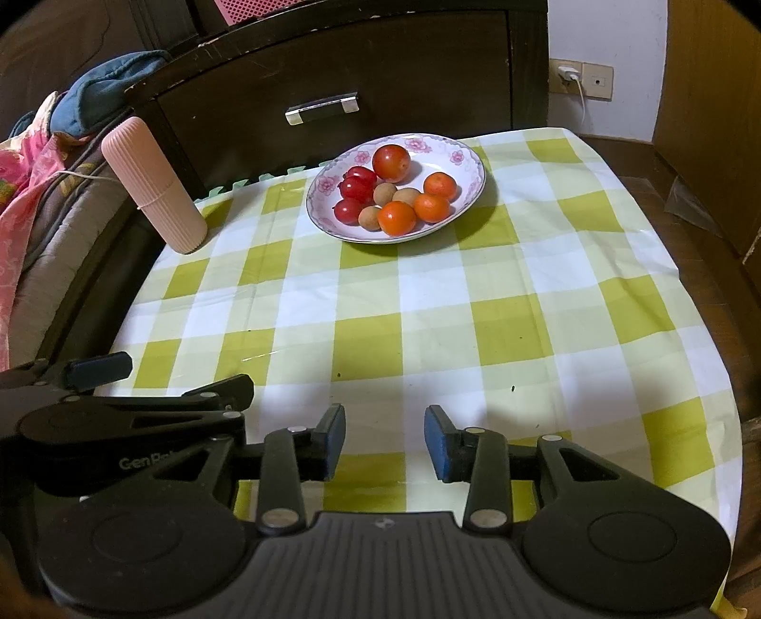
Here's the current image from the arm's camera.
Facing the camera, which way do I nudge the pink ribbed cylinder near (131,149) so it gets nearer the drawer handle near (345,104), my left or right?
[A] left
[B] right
A
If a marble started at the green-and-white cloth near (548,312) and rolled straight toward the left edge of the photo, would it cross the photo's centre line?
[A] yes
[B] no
A
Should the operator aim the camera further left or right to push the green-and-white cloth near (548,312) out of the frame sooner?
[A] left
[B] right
A
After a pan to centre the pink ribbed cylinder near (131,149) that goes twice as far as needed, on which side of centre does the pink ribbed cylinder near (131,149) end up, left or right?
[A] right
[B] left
A
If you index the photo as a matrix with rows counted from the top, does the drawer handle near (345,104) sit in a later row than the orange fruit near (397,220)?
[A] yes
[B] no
B
